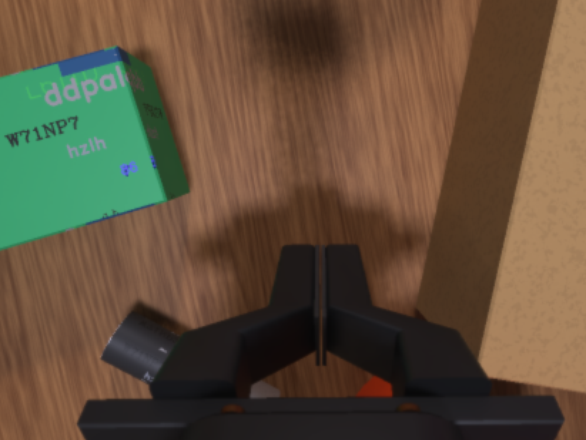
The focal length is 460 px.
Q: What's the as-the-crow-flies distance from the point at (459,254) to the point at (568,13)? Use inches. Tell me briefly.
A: Between the point at (459,254) and the point at (568,13), the distance is 3.4 in.
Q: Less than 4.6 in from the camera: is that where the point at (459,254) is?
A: no
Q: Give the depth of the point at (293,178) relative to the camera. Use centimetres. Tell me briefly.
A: The point at (293,178) sits 19.7 cm from the camera.
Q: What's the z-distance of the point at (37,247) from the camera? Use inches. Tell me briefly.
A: The point at (37,247) sits 7.9 in from the camera.
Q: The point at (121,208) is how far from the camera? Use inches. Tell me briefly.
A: The point at (121,208) has a depth from the camera of 6.2 in.
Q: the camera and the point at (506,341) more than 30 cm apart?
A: no
